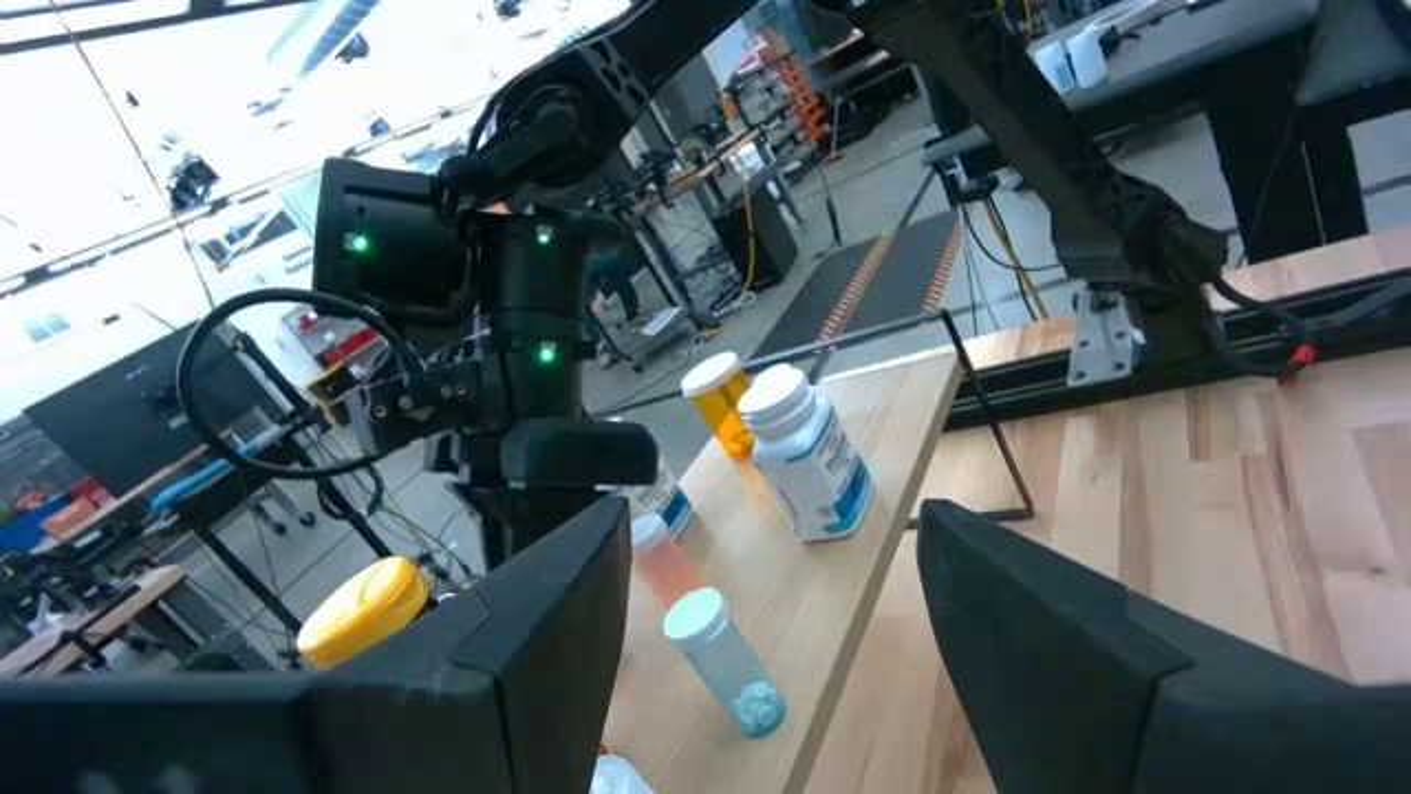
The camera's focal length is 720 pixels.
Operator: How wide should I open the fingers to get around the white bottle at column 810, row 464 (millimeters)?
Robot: approx. 46 mm
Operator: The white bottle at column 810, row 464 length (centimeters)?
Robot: approx. 9.4 cm
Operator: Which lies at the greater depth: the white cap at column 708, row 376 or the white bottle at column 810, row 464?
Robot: the white cap
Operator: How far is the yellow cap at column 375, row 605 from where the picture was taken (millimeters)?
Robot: approx. 249 mm
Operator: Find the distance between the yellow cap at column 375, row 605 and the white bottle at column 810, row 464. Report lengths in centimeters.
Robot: approx. 20.0 cm
